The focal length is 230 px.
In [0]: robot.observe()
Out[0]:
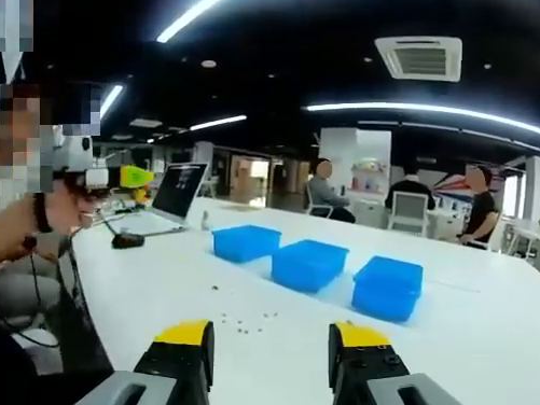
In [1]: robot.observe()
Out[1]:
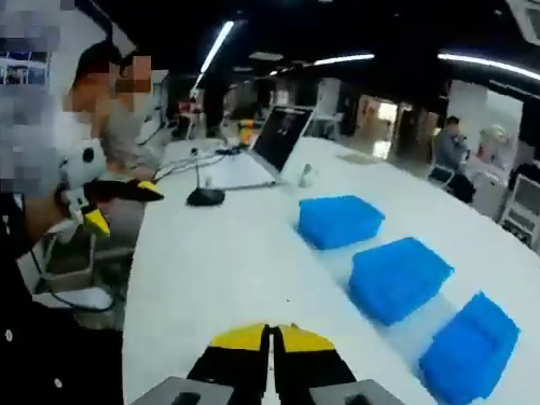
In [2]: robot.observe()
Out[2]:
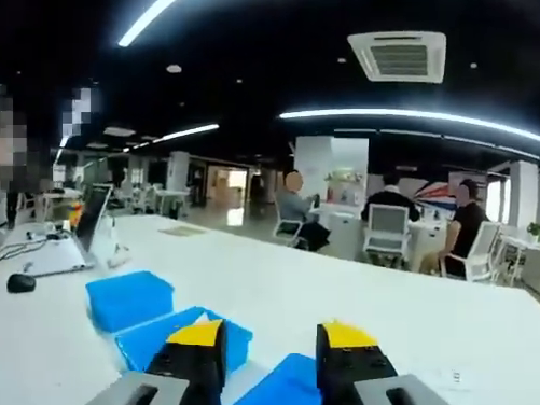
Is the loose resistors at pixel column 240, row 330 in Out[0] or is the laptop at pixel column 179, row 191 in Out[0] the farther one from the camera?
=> The laptop.
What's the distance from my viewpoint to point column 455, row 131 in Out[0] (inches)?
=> About 139.5 in.
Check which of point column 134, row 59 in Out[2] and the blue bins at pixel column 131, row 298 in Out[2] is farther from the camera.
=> Point column 134, row 59 in Out[2].
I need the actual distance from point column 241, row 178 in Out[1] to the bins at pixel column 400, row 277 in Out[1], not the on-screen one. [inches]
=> About 22.1 in.
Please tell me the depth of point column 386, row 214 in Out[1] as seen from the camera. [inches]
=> About 22.8 in.
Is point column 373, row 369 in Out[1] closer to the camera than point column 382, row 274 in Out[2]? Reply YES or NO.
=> YES.
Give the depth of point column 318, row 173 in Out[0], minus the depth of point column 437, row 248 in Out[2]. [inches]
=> 31.7 in.
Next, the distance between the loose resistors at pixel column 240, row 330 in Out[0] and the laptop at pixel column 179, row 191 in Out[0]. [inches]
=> About 27.5 in.
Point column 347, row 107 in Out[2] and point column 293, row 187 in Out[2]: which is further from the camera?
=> Point column 347, row 107 in Out[2].
